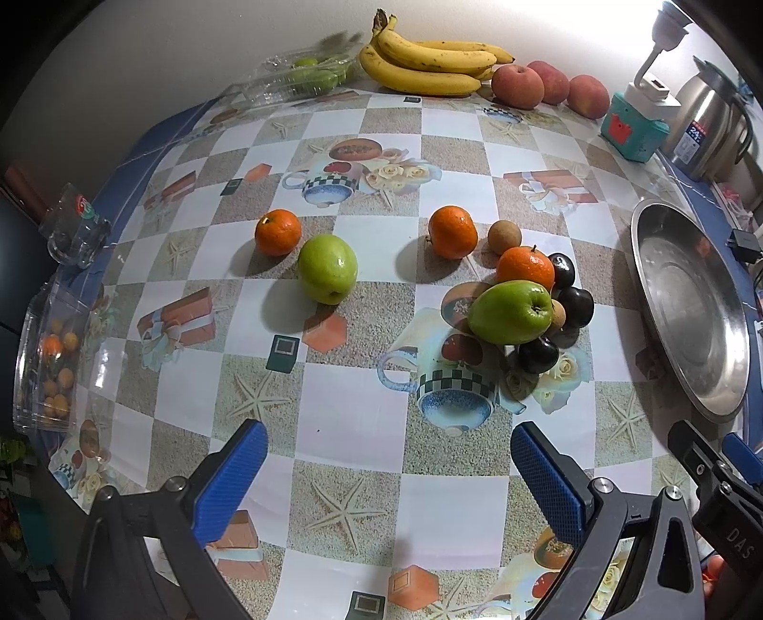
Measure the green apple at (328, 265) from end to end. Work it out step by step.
Actual span ~ 4.1 cm
Edges: (310, 297), (343, 241)
Span in the image = sqrt((343 - 310)**2 + (297 - 241)**2) = 65 px
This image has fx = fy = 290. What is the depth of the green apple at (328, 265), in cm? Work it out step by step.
Depth = focal length * actual span / span in the image = 290 * 4.1 / 65 = 18.3 cm
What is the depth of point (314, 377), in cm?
18.1
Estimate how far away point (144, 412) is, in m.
0.178
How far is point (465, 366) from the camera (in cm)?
17.9
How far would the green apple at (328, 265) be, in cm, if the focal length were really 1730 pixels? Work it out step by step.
Depth = focal length * actual span / span in the image = 1730 * 4.1 / 65 = 109.1 cm
